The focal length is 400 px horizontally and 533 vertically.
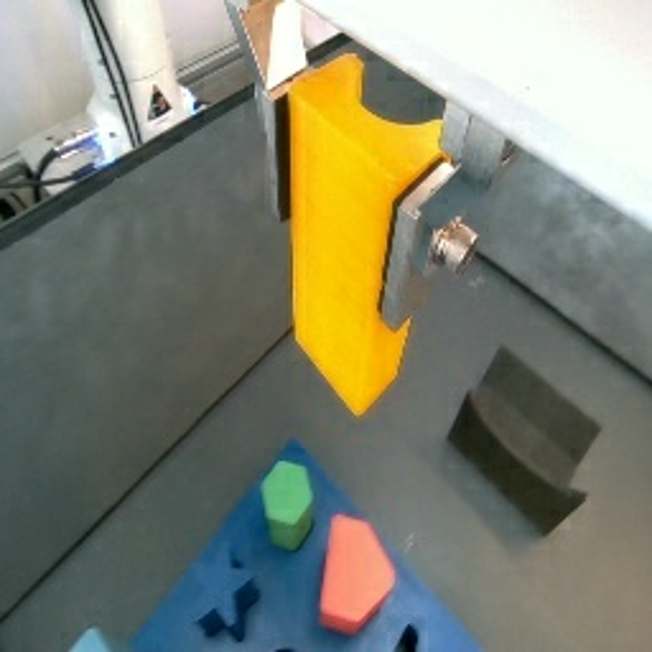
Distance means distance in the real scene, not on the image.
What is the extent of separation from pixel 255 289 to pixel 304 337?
311mm

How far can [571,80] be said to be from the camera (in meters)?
0.07

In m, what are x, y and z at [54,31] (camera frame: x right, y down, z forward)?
(-0.481, -0.407, 0.722)

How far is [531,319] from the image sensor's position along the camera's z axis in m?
0.54

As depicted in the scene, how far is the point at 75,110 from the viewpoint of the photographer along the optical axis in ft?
2.60

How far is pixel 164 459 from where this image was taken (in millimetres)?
434

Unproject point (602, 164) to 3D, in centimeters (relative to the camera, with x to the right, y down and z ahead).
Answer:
(4.7, -2.1, 6.6)

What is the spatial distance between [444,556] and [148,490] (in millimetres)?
307

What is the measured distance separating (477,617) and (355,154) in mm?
375

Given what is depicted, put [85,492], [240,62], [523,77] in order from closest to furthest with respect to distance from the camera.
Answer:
[523,77]
[85,492]
[240,62]

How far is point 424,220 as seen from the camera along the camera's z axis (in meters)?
0.10

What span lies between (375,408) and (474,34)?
415 mm

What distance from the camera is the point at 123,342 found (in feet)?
1.33

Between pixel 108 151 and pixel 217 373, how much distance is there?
1.019 feet

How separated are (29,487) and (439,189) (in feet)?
1.37

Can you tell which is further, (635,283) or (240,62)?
(240,62)

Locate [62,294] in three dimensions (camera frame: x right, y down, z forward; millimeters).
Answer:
(-244, -25, 377)

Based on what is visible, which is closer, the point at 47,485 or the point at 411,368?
the point at 47,485

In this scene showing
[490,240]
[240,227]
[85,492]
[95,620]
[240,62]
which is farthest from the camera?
[240,62]

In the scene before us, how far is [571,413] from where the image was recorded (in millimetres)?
436

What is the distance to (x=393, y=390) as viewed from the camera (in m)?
0.48

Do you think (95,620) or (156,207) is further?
(156,207)

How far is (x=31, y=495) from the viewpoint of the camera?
364mm
